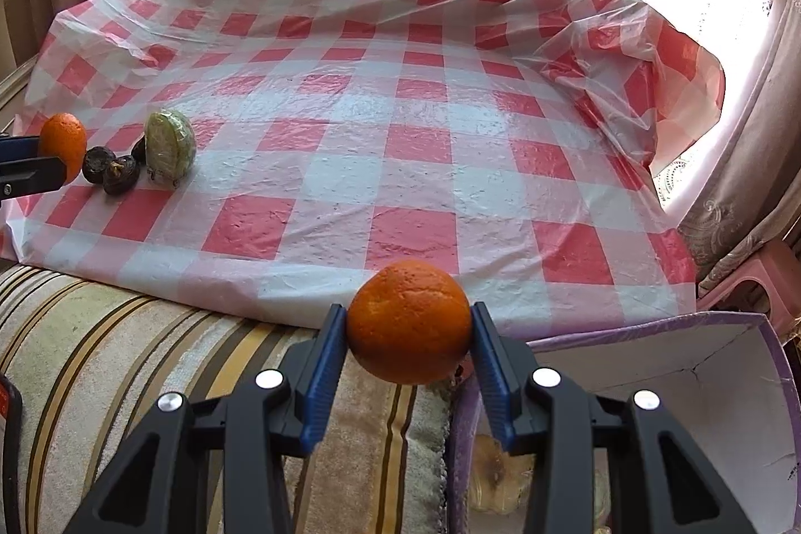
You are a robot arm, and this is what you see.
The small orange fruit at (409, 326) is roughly 4.0 centimeters across.
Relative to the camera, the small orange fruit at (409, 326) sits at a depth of 9.9 centimeters.
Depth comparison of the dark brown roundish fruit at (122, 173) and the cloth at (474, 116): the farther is the cloth.
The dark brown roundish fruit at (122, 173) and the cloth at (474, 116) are 34.5 centimeters apart.
